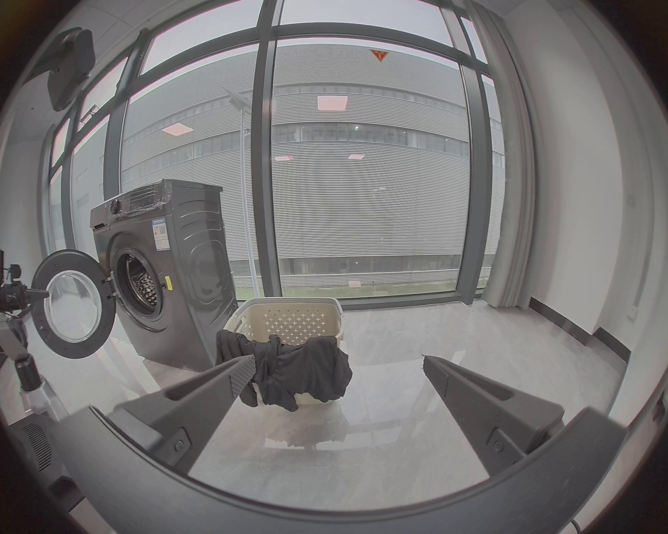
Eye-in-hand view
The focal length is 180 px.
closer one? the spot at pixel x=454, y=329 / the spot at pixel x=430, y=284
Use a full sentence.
In this photo, of the spot at pixel x=454, y=329 and the spot at pixel x=430, y=284, the one closer to the camera is the spot at pixel x=454, y=329.
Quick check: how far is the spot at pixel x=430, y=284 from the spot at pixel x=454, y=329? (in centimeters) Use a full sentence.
distance from the spot at pixel x=430, y=284 to the spot at pixel x=454, y=329 is roughly 44.5 cm
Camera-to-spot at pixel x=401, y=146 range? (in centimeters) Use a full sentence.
The spot at pixel x=401, y=146 sits 98.5 cm from the camera.
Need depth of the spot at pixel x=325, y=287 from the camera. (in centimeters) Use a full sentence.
In this image, the depth of the spot at pixel x=325, y=287 is roughly 126.4 cm.
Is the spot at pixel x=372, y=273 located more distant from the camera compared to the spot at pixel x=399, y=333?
Yep
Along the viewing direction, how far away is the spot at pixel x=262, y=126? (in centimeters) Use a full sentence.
From the lens, the spot at pixel x=262, y=126 is about 78.0 cm away.
